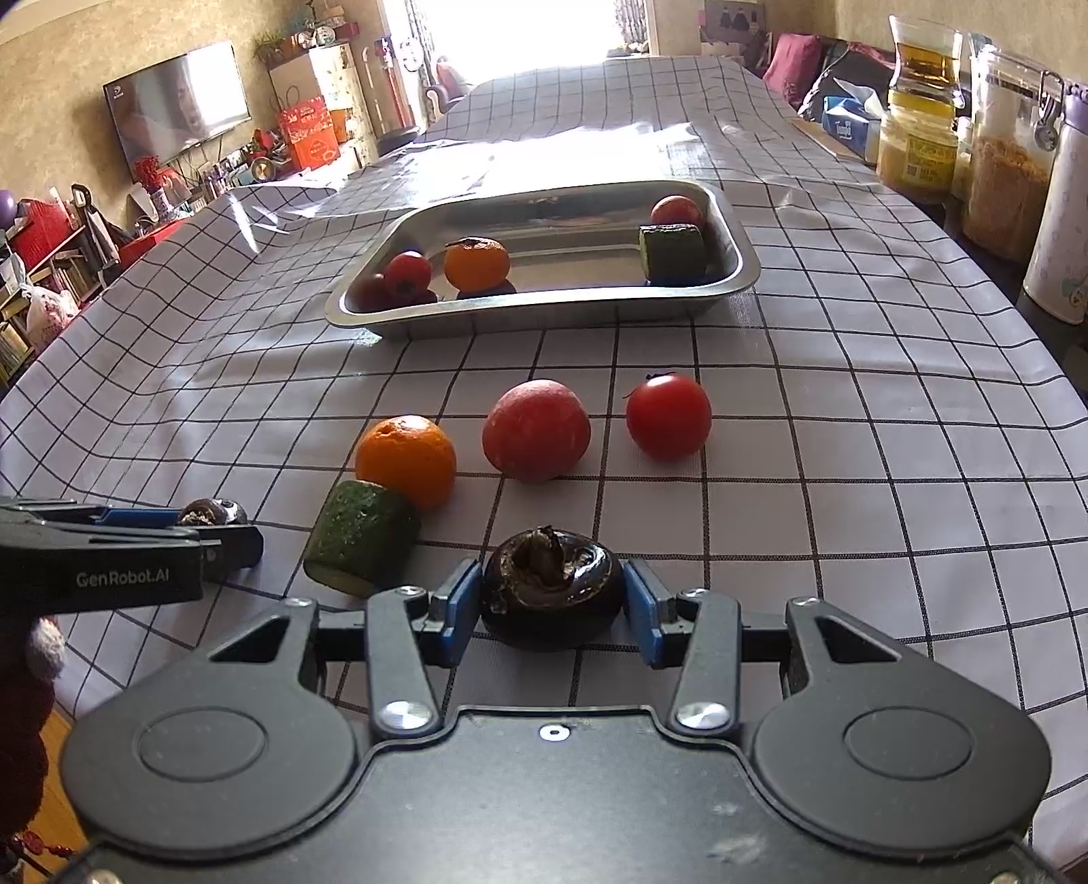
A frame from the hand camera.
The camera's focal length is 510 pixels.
Going straight from the orange at (406, 460) to the steel tray at (545, 310) covers 11.9 cm.
The pinkish-red round fruit appears at a camera distance of 18.3 cm.
The distance from the camera to the orange comes out to 18.1 cm.
The width across the tomato works out to 3.3 cm.
